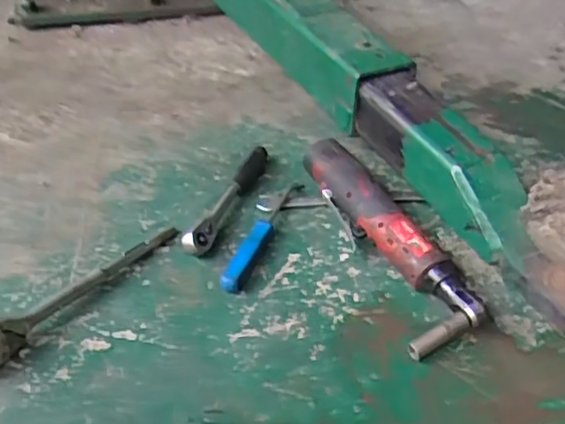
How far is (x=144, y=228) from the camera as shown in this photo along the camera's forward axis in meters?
0.710

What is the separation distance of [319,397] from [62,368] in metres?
0.230

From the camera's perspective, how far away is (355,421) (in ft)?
1.721

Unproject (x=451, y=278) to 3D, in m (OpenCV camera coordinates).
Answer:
(0.169, 0.066, 0.606)

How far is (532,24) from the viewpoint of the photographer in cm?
114.5

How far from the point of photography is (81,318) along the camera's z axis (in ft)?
2.016

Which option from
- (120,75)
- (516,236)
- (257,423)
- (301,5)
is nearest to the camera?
(257,423)

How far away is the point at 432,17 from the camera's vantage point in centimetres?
115.7

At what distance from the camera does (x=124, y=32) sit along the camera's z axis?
106.0 centimetres

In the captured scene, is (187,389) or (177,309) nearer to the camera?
(187,389)

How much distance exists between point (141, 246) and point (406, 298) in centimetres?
28.6

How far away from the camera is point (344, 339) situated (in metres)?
0.588

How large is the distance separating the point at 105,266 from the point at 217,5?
578 mm

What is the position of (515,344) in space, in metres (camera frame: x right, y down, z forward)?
(0.226, 0.129, 0.585)

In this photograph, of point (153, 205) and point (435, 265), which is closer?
point (435, 265)

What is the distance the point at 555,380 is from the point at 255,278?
0.309 meters

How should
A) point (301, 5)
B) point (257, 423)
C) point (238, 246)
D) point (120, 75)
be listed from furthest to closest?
1. point (120, 75)
2. point (301, 5)
3. point (238, 246)
4. point (257, 423)

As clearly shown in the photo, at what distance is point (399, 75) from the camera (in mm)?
745

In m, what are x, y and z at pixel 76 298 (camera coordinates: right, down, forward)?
(-0.199, 0.084, 0.621)

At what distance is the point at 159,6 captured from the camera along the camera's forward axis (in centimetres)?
109.3

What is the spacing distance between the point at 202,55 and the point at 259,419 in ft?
2.146

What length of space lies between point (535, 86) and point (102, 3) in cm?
72.7
